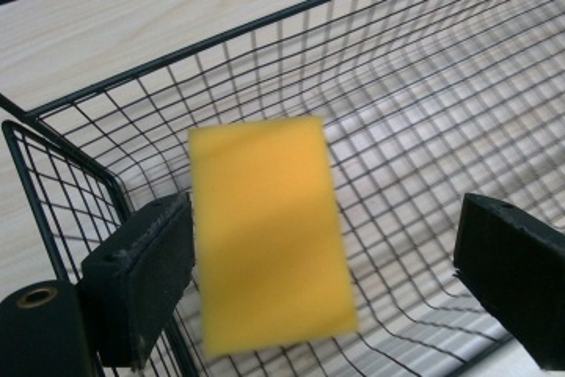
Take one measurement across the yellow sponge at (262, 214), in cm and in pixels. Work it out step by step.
Real span: about 10.4 cm
Endpoints: (248, 122), (282, 343)
Span in the image = sqrt((282 - 248)^2 + (343 - 122)^2) = 224 px
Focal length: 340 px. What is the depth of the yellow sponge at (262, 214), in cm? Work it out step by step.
Distance = focal length * real span / span in the image = 340 * 10.4 / 224 = 15.8 cm
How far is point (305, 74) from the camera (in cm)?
22.3
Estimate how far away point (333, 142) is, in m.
0.211
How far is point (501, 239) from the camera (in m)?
0.079
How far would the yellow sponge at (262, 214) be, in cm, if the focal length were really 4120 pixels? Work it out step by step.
Distance = focal length * real span / span in the image = 4120 * 10.4 / 224 = 191.3 cm
